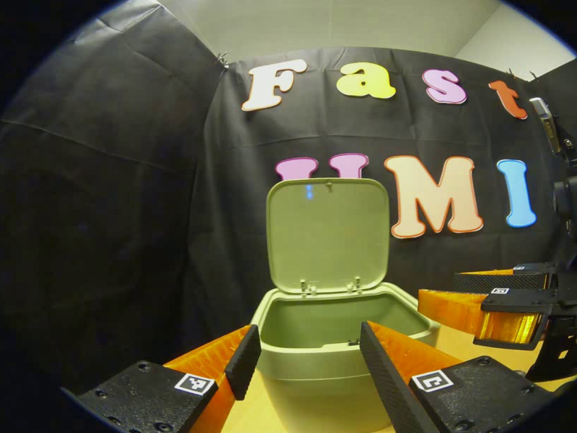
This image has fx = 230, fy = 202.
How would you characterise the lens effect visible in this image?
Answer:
The image shows wide-angle, fisheye-like distortion with darkened corners.
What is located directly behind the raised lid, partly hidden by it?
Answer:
Pink-purple lettering on the black backdrop
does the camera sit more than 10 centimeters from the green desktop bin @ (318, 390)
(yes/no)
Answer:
Yes.
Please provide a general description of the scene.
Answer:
A pale green container with its lid raised stands on a yellow surface in front of a black backdrop decorated with large, colourful letters. Black and orange gripper fingers bearing square black-and-white markers extend into the foreground, and another similar gripper is visible at the right.
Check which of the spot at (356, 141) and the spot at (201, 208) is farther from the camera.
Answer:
The spot at (201, 208).
